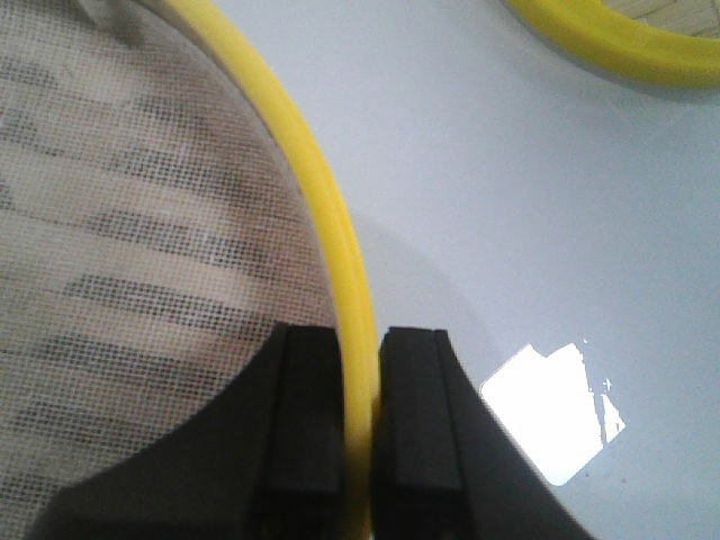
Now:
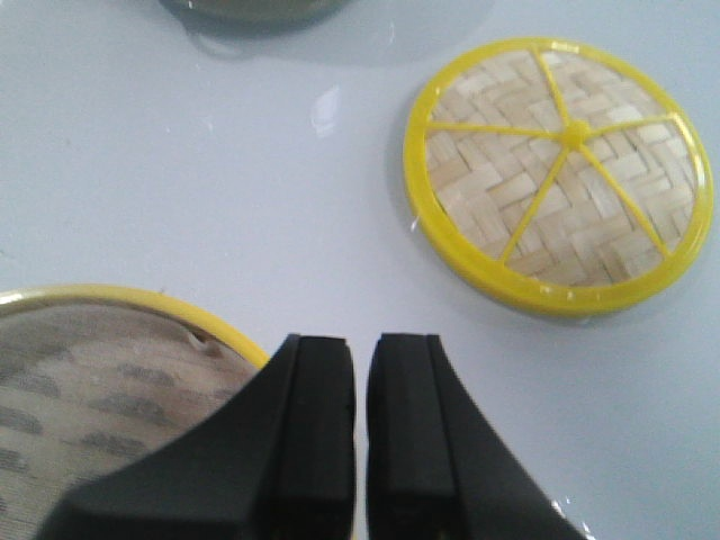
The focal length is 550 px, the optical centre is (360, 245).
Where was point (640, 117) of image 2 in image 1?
out of view
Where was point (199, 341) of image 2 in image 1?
[103, 11]
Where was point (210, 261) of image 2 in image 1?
out of view
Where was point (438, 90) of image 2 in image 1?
out of view
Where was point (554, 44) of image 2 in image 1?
out of view
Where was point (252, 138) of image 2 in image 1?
out of view
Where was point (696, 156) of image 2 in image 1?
out of view
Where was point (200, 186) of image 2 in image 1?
out of view
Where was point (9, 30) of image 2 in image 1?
out of view
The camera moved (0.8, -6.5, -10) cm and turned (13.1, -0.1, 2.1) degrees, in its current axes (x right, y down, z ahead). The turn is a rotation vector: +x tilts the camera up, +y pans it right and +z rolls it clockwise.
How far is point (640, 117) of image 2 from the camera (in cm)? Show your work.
In image 1: out of view, so can't triangulate
Estimated depth: about 40.4 cm
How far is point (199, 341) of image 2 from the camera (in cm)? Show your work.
In image 1: (103, 11)
Lens distortion: small
Corrected for the turn = (103, 11) rotated by (-13.1, 0.1, -2.1) degrees = (115, 157)
Parallax in y = 157 - 341 = -184 px
Pixels from centre = 157 - 245 = -88 px
Depth = (focal length * move down - pixels from centre * move ahead) / parallax = (550 * (-6.5) - (-88) * (-10)) / (-184) = (-3575 - 880) / (-184) = -4455 / (-184) = 24.2 cm
